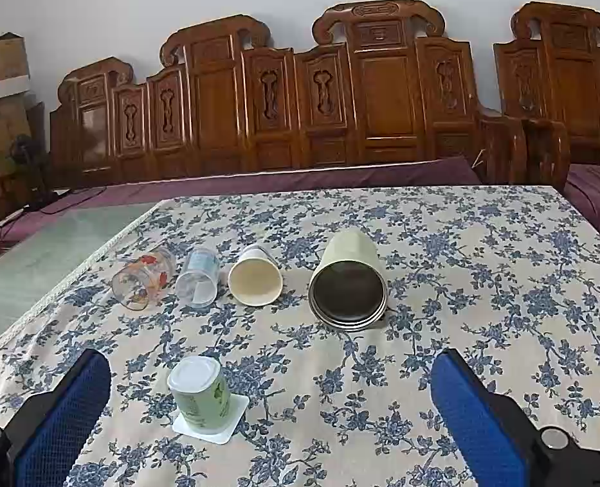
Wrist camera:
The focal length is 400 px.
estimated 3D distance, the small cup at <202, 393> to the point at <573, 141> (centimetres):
159.3
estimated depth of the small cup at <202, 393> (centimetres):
31.4
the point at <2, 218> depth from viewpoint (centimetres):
154.4
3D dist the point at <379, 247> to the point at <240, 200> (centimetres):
41.9
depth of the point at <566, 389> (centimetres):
31.4
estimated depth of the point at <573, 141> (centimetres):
125.8
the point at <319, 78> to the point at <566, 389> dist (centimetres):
142.2
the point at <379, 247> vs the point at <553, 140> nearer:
point at <379, 247>
